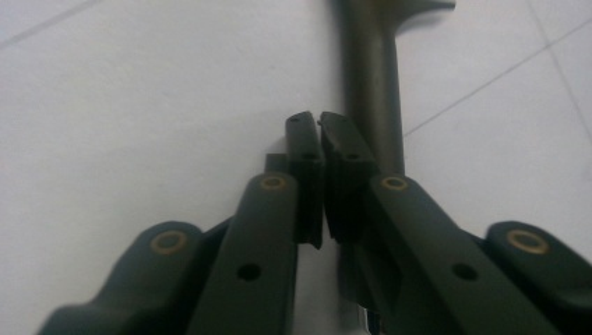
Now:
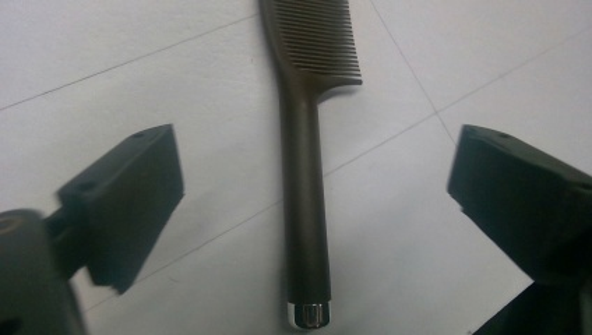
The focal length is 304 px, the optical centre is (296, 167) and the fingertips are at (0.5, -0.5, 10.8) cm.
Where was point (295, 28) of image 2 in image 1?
out of view
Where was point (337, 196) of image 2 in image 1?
[413, 165]
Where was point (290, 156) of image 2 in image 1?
[358, 116]
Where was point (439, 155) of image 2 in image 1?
[545, 107]
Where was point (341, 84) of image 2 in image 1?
[427, 9]
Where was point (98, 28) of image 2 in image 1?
out of view
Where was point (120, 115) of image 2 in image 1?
[124, 67]
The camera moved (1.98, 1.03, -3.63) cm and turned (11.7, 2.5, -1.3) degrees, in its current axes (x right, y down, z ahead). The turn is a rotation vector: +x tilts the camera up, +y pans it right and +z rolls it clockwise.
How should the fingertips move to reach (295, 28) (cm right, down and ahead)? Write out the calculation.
In image 1: out of view, so can't triangulate
Depth by eye ≈ 15.8 cm
Right of the camera = (x - centre x) × depth / focal length = (295 - 296) × 15.8 / 304 = -0.1 cm
Down from the camera = (y - centre y) × depth / focal length = (28 - 167) × 15.8 / 304 = -7.2 cm
From the fingertips = (right, down, depth) - fingertips = (-0.1, -7.2, 15.8) - (0.5, -0.5, 10.8) = (-0.6, -6.7, 5.0) cm
Between the fingers? no
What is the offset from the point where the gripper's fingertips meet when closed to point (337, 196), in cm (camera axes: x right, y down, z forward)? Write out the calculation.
In image 1: (413, 165)
Lens distortion: small
Without the rotation = (413, 165) rotated by (-11.7, -2.5, 1.3) degrees = (400, 230)
Shift in x = 400 - 337 = 63 px
Pixels from centre = 400 - 296 = 104 px
Depth = (focal length × move right - pixels from centre × move ahead) / shift = (304 × 1.98 - 104 × (-3.63)) / 63 = (601.92 - (-377.52)) / 63 = 979.44 / 63 = 15.5 cm
Right of the camera = (x - centre x) × depth / focal length = (337 - 296) × 15.5 / 304 = 2.1 cm
Down from the camera = (y - centre y) × depth / focal length = (196 - 167) × 15.5 / 304 = 1.5 cm
From the fingertips = (right, down, depth) - fingertips = (2.1, 1.5, 15.5) - (0.5, -0.5, 10.8) = (1.6, 2.0, 4.7) cm
Between the fingers? no
